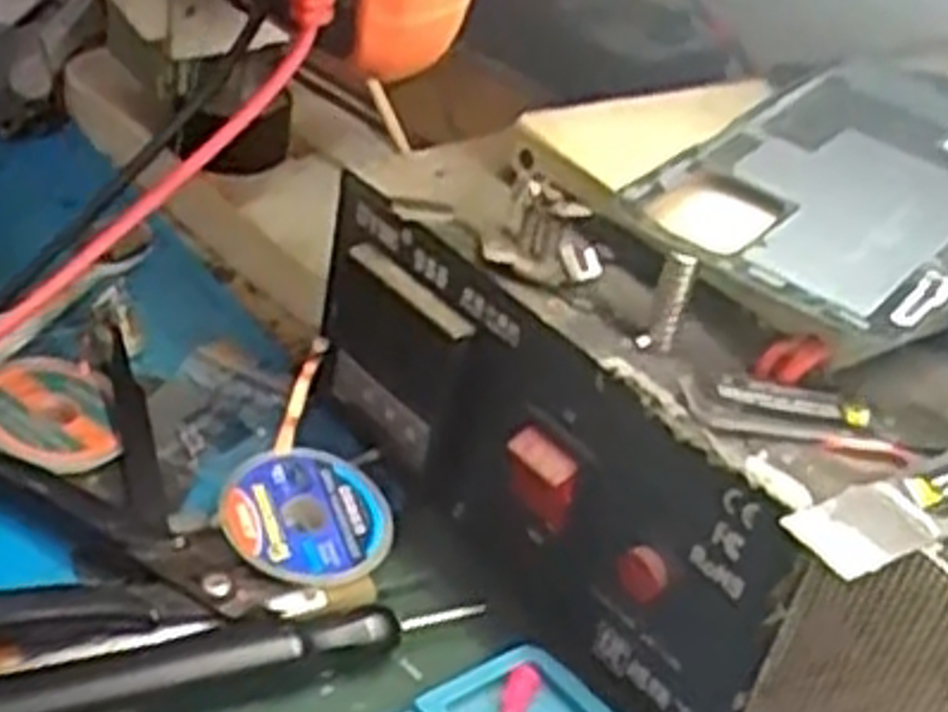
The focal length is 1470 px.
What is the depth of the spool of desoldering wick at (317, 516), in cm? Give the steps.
Edge pixels: (217, 516), (393, 516)
True span ≈ 4.7 cm
Span in the image = 393 - 217 = 176 px
Depth = focal length * true span / span in the image = 1470 * 4.7 / 176 = 39.3 cm
